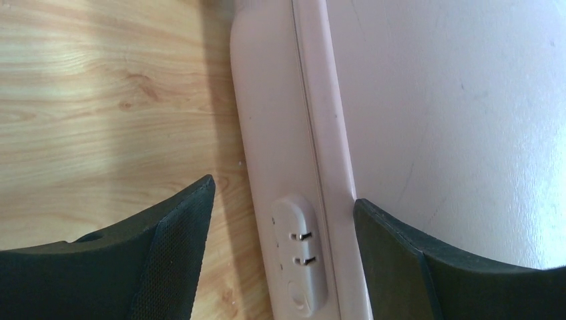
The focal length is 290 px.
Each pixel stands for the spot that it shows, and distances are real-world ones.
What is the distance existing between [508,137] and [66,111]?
226mm

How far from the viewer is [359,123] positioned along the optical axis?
0.138 m

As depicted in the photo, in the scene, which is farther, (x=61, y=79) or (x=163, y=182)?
(x=163, y=182)

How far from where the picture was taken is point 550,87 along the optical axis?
11.9 centimetres

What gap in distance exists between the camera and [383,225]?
103 millimetres

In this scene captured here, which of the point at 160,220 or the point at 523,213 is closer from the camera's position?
the point at 160,220

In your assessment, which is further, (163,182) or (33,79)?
(163,182)

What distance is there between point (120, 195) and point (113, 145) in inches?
1.28

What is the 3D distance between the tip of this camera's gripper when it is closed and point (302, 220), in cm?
1.5

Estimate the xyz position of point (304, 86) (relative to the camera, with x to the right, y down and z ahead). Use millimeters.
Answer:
(8, -39, 148)

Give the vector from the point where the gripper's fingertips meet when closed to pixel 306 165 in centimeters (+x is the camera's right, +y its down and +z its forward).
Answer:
(1.0, -1.7, 0.5)

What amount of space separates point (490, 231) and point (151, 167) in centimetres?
19.9

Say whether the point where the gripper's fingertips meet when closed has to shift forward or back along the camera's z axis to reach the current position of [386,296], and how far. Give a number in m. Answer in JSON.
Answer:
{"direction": "back", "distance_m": 0.051}

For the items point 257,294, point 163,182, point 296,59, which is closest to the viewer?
point 296,59

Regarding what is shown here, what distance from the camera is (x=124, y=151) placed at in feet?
0.610

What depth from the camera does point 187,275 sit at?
10.4 cm

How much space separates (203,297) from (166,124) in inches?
5.34

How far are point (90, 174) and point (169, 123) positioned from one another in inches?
2.45

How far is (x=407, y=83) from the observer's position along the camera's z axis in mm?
132

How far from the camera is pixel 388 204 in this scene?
0.134 m

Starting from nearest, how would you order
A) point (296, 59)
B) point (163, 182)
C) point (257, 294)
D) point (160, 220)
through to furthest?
point (160, 220) → point (296, 59) → point (163, 182) → point (257, 294)

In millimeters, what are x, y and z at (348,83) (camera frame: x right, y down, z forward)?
(29, -39, 139)

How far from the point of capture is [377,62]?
135mm

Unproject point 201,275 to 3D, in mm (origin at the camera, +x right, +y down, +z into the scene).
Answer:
(-67, 87, 223)

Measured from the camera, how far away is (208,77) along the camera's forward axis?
0.238m

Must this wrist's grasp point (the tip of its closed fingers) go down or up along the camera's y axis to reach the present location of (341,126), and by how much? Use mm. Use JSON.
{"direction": "up", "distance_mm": 36}

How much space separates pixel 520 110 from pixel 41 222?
0.239m
